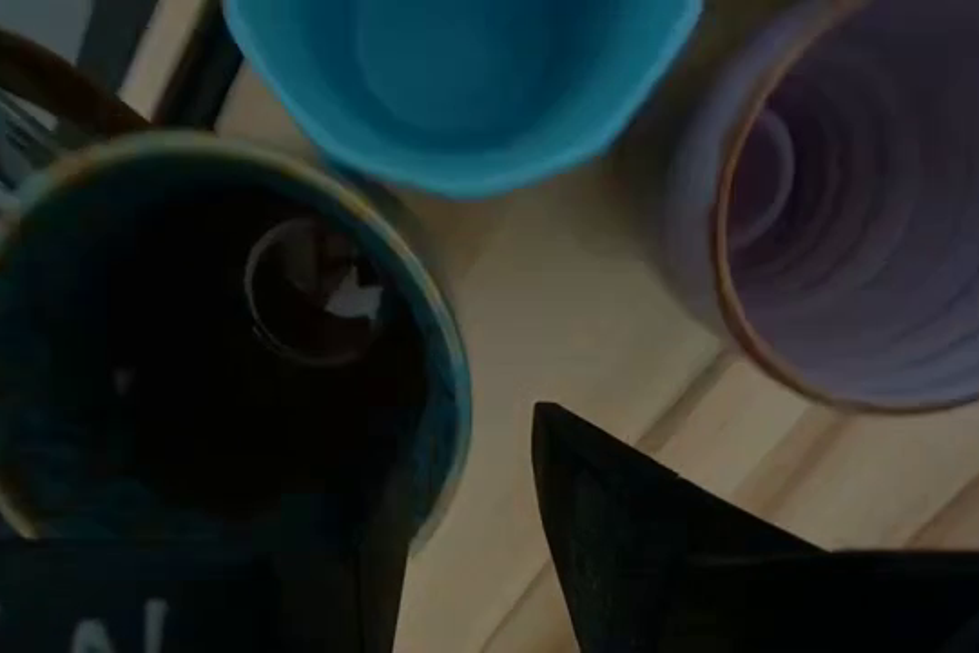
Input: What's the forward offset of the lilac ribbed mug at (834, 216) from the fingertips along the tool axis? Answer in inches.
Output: Around 3.1 inches to go.
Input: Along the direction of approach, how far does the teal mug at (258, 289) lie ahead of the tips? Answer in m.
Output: I'd say 0.103 metres.
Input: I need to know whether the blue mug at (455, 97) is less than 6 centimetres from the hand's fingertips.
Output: nope
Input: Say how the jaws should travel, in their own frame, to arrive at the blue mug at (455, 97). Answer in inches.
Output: The TCP reaches the blue mug at (455, 97) after a tool-frame translation of 0.1 inches left, 2.5 inches up and 4.5 inches forward.
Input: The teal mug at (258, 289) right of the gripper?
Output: nope
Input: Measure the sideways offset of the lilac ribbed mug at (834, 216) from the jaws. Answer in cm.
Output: 11.1 centimetres right to line up with the lilac ribbed mug at (834, 216).
